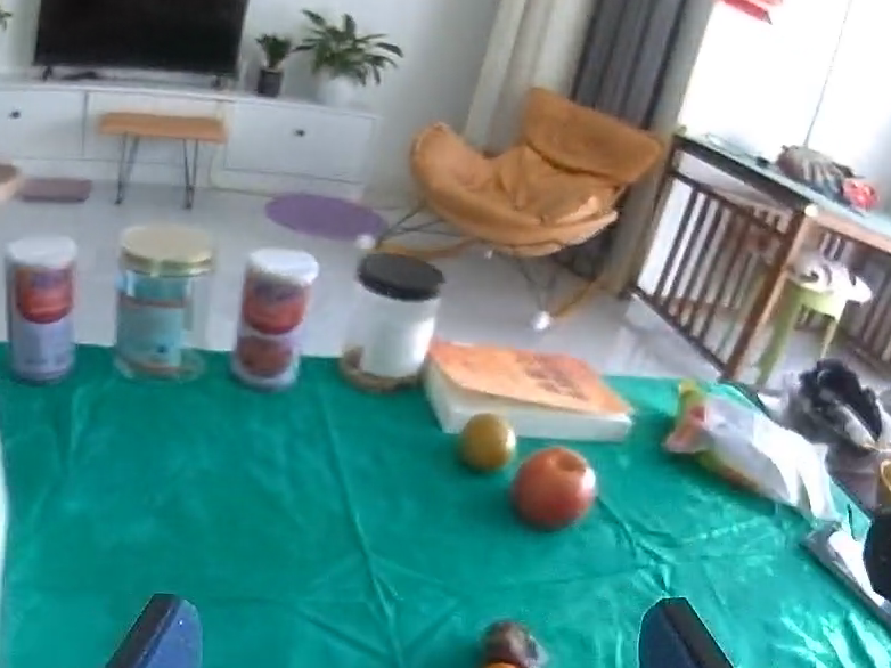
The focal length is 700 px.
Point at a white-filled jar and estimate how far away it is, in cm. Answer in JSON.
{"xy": [395, 290], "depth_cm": 63.1}
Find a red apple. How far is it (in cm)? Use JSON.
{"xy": [553, 485], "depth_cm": 54.3}
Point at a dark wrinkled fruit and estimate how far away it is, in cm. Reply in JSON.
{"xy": [509, 640], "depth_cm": 41.9}
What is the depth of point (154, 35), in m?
2.355
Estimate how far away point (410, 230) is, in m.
2.590
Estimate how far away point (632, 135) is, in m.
2.270
